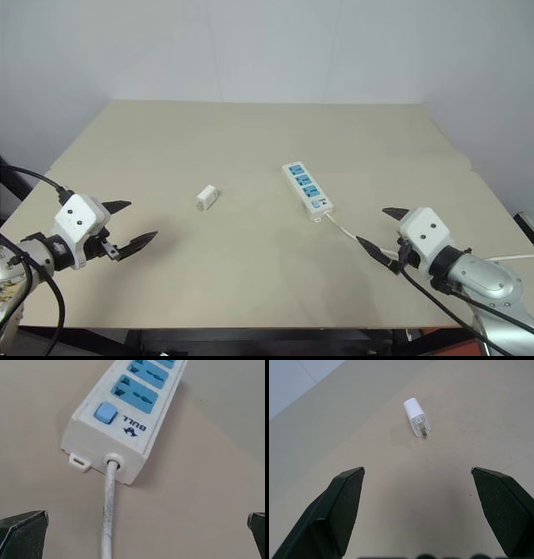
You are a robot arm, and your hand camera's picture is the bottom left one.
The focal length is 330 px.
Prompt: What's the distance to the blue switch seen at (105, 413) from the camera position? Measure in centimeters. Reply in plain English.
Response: 22.2cm or so.

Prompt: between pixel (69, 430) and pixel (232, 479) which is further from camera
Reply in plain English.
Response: Pixel (232, 479) is farther.

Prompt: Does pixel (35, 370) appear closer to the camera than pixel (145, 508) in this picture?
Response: nope

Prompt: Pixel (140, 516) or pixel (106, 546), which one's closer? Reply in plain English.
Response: Going with pixel (106, 546).

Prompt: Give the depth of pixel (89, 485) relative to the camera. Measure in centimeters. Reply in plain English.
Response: The depth is 22.6cm.

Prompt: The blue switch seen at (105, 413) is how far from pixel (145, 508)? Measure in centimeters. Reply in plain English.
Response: ~7.1cm

